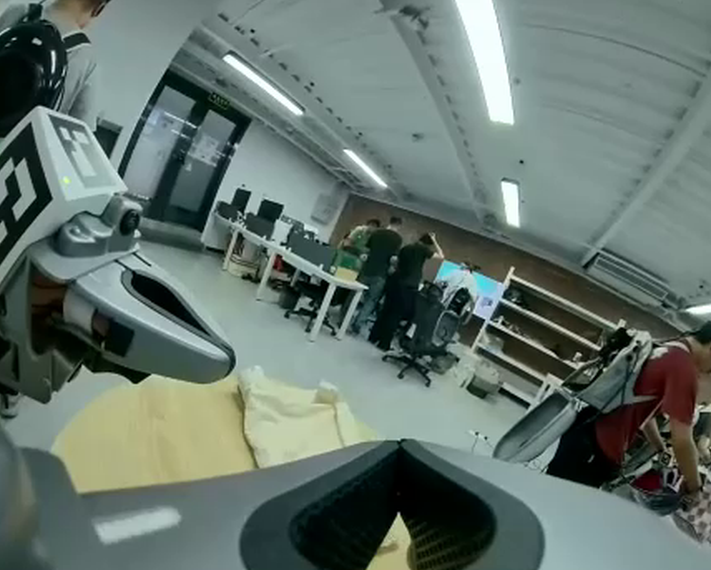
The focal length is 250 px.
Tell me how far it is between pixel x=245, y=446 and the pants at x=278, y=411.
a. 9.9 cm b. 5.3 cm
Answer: a.
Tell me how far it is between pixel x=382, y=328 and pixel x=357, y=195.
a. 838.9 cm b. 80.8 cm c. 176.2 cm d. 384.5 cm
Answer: d.
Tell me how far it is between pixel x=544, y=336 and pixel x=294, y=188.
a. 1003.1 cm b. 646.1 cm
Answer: b.
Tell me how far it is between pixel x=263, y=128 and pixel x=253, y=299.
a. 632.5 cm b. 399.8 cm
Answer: b.
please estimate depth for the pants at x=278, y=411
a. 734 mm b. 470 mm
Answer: b.
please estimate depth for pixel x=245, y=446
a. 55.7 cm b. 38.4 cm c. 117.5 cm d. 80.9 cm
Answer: b.
